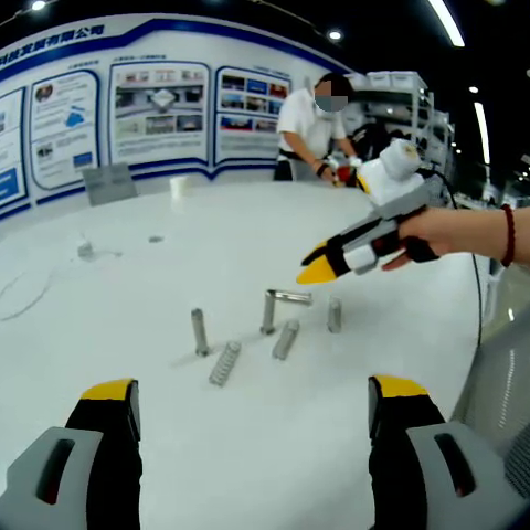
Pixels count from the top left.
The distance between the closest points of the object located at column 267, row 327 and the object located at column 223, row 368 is 3.2 centimetres.
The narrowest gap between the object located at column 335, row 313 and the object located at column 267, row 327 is 2.5 centimetres.
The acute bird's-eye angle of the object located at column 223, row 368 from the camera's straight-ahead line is 14 deg.
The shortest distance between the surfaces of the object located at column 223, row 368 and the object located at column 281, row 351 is 3.6 centimetres.
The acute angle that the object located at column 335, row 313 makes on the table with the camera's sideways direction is 78 deg.
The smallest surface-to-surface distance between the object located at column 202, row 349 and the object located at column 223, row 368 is 1.3 centimetres.
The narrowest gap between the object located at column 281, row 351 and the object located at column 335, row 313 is 4.0 centimetres.
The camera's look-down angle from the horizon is 29 deg.
